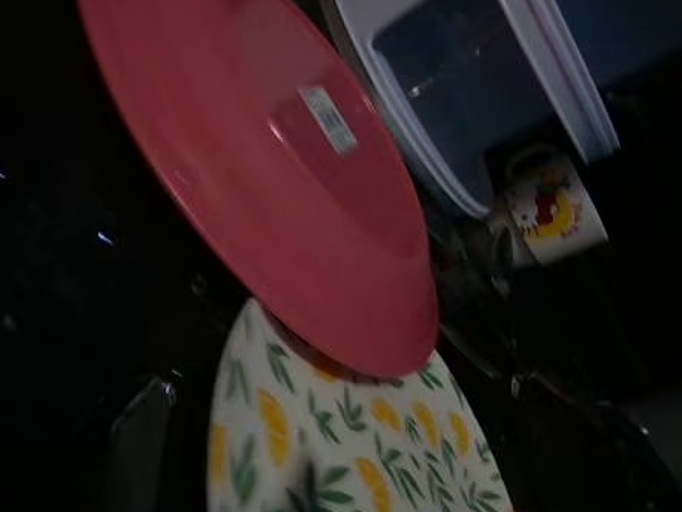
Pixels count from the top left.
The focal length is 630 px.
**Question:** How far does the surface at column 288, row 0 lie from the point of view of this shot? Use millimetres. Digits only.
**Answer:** 321

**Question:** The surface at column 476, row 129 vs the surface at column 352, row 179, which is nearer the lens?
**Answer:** surface at column 352, row 179

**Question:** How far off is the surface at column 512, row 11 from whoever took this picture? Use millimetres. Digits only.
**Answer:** 378

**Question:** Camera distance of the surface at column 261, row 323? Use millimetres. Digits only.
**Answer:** 182

